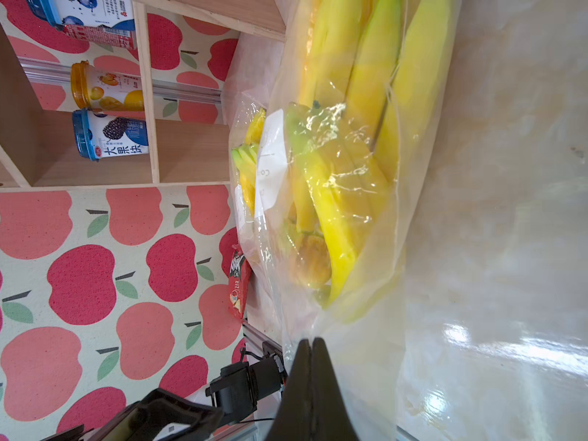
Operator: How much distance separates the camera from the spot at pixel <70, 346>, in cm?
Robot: 65.9 cm.
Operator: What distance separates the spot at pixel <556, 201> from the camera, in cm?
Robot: 13.8 cm.
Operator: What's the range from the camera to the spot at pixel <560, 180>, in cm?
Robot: 13.5 cm.
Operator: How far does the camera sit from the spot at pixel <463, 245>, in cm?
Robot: 18.9 cm.
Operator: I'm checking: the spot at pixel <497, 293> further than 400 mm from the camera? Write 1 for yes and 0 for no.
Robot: 0
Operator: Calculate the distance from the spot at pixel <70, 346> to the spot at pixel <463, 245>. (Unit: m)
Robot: 0.876 m.
